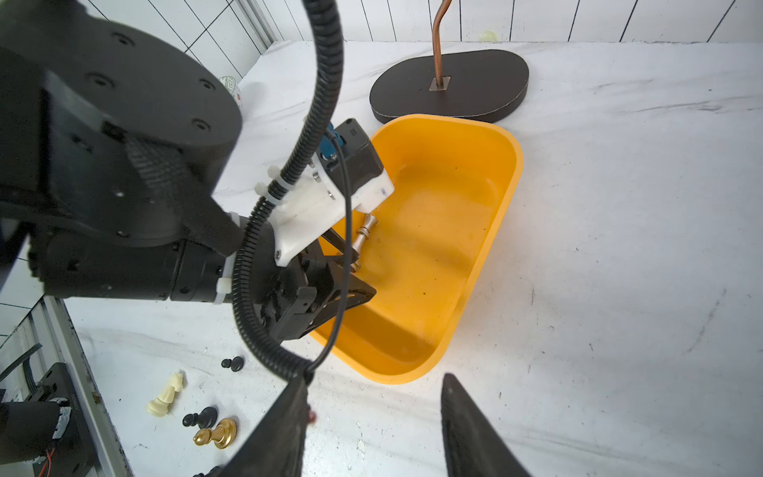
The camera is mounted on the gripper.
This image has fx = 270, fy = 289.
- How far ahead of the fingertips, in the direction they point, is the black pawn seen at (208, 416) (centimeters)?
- Something like 11.8 centimeters.
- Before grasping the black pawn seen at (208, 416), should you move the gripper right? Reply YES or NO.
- NO
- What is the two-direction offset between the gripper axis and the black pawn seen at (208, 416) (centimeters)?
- Move the gripper 18.1 centimeters to the left and 20.7 centimeters down.
